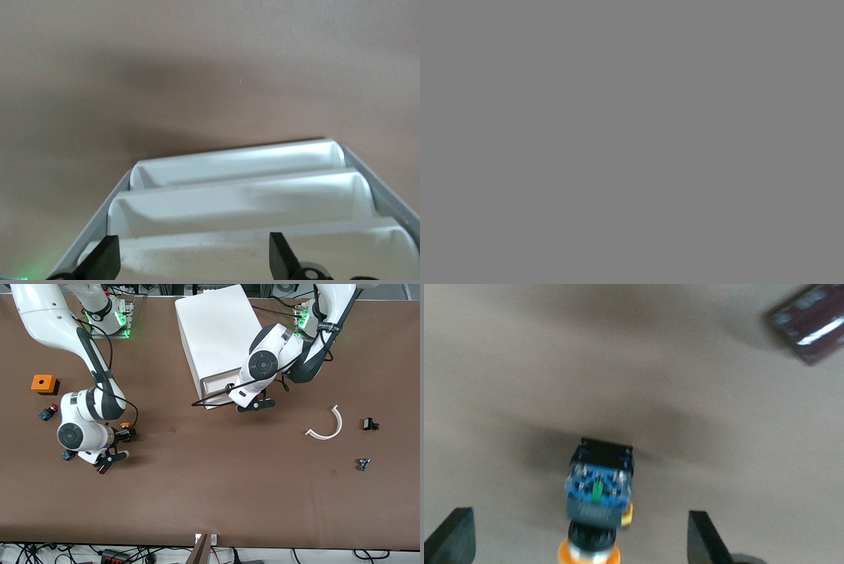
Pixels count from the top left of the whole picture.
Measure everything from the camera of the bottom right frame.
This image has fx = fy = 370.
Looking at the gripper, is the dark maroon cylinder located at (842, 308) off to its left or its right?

Right.

